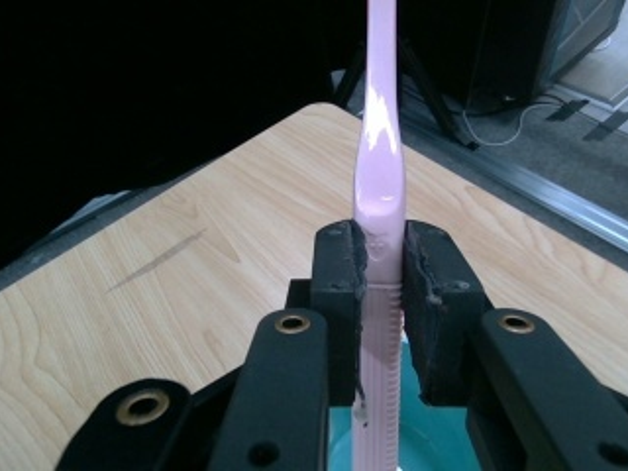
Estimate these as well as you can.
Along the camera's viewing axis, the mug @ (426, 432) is 9.7 in out.
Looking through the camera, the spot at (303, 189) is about 15.7 in away.
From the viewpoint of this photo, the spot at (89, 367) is 12.6 in away.
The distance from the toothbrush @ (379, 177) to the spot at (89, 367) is 12.2 in.
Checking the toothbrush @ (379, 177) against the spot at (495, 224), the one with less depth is the toothbrush @ (379, 177).
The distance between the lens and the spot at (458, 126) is 55.0 in.
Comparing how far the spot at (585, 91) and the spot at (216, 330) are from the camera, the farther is the spot at (585, 91).
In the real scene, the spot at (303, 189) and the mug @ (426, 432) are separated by 9.2 in, point to point.
